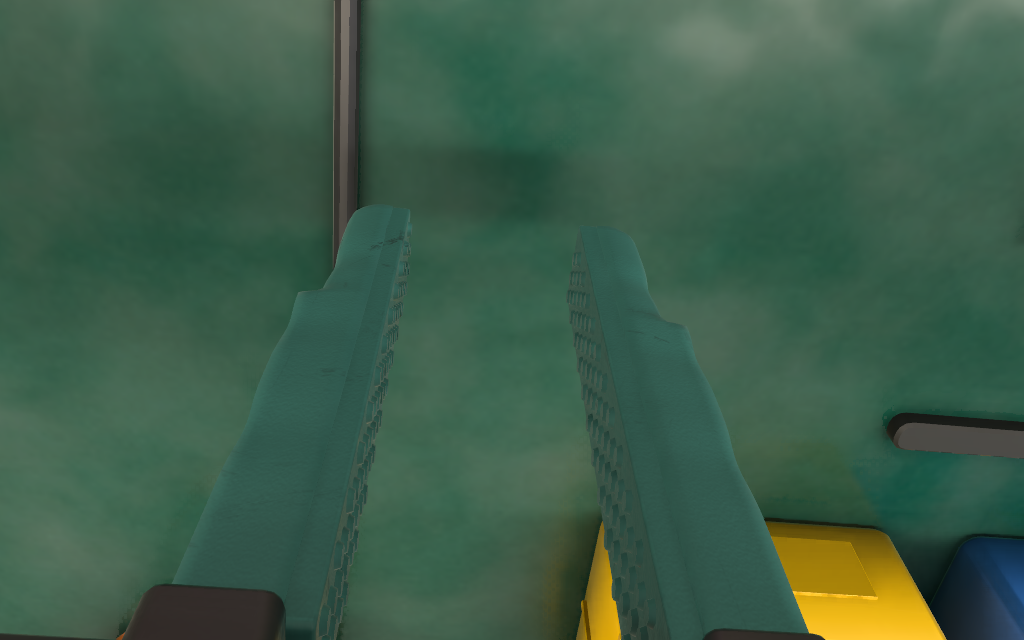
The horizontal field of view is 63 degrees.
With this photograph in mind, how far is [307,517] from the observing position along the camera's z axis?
87mm

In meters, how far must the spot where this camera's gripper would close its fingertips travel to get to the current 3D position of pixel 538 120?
0.051

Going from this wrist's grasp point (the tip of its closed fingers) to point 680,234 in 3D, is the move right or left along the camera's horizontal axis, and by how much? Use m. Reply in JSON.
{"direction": "right", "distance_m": 0.049}

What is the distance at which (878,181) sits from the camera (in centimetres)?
21.2

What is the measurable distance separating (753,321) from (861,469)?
0.223 ft

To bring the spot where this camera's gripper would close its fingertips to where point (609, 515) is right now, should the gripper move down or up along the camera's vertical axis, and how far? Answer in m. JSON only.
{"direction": "down", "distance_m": 0.039}

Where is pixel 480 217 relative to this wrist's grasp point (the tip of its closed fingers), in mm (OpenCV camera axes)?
(-4, -13, 48)

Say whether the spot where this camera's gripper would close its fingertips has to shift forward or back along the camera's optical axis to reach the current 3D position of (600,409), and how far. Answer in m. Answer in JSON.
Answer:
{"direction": "back", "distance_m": 0.047}

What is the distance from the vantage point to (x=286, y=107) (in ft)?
0.658

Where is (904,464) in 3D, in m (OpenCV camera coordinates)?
(0.122, 0.045, 0.259)

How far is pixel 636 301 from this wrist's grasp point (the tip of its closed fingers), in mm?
41

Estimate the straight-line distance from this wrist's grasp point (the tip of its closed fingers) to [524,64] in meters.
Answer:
0.056

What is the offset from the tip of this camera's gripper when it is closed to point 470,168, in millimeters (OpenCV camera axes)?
(-6, -25, 41)

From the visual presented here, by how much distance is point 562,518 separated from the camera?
268 mm

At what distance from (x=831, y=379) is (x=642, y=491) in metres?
0.165

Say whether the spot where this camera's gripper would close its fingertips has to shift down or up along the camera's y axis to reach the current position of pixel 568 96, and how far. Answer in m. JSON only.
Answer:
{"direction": "up", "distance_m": 0.041}

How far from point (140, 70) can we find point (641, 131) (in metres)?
0.120

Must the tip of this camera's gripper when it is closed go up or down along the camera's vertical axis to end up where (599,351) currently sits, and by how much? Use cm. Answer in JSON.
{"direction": "down", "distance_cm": 1.8}

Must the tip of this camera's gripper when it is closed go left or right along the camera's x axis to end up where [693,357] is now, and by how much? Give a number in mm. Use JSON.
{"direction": "right", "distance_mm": 31}

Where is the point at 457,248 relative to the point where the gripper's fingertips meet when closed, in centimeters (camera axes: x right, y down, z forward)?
(-1.0, -0.6, 5.2)
